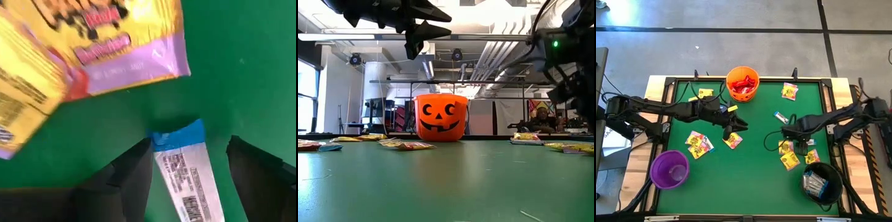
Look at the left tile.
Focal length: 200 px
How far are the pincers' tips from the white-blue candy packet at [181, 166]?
1.6 cm.

